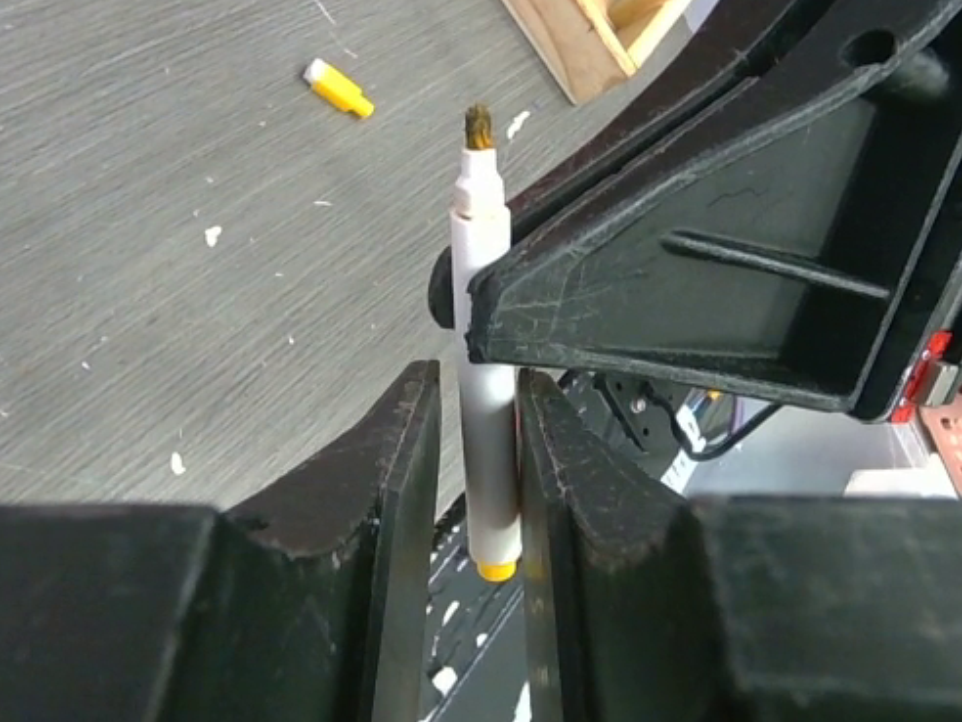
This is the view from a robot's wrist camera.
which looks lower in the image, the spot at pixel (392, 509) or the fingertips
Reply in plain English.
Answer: In the image, the spot at pixel (392, 509) appears lower than the fingertips.
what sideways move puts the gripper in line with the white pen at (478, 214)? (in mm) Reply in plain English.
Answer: Roughly 1 millimetre to the right for the white pen at (478, 214).
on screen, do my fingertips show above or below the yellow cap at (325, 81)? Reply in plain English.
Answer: In the picture, the fingertips are below the yellow cap at (325, 81).
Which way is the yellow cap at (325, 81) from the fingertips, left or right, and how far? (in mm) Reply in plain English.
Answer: It comes to 85 millimetres to the left.
